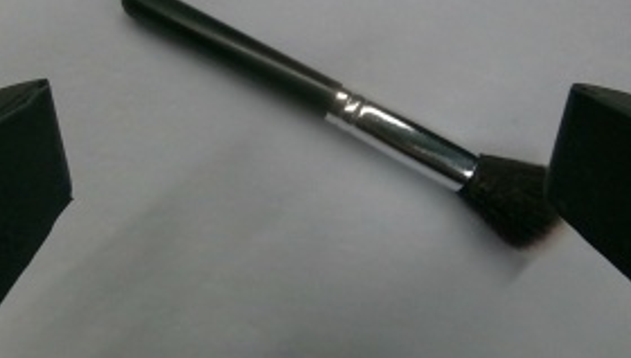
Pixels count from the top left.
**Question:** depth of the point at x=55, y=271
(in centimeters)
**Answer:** 13.9 centimeters

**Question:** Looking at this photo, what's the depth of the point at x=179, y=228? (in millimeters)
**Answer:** 145 millimeters

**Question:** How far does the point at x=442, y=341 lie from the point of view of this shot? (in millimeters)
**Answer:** 151 millimeters

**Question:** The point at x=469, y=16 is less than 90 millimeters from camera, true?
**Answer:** No

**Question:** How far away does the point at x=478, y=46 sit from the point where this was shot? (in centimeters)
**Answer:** 16.5 centimeters

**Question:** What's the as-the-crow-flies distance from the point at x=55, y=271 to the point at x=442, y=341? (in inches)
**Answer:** 4.6 inches

